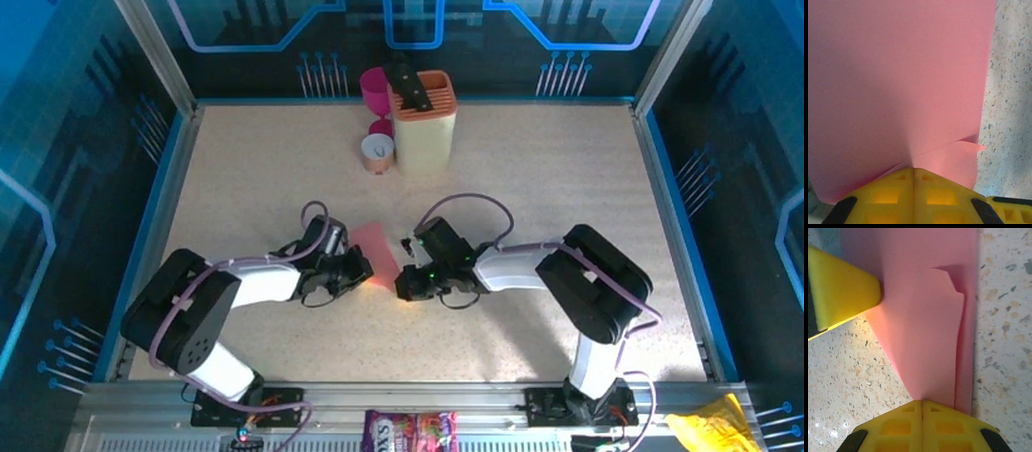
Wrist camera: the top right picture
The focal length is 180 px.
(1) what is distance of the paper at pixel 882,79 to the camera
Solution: I'd estimate 0.070 m.
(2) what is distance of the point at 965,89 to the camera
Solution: I'd estimate 0.106 m.
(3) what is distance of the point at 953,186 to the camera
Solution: I'd estimate 0.072 m.
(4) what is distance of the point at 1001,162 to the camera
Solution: I'd estimate 0.172 m.
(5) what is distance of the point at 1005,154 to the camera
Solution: I'd estimate 0.174 m.
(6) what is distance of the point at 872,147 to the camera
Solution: I'd estimate 0.074 m.
